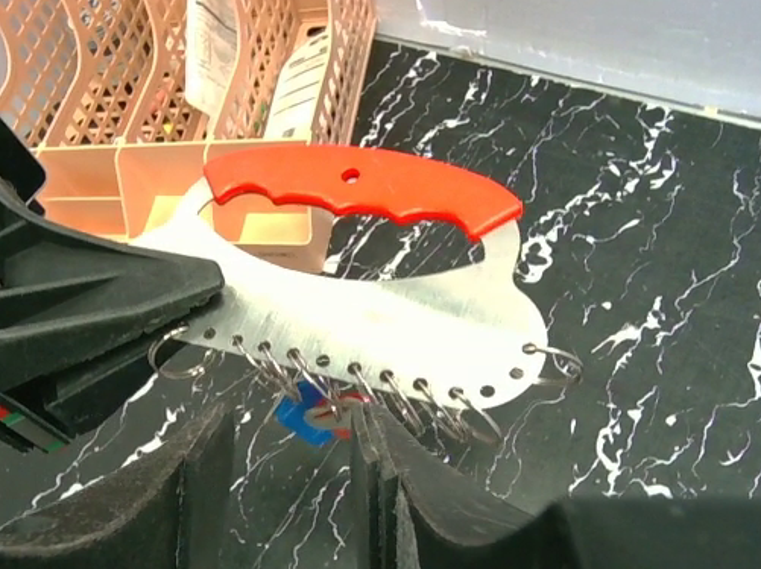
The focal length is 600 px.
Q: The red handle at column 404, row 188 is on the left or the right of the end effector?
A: right
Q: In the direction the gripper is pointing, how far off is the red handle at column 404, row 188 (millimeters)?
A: ~85 mm
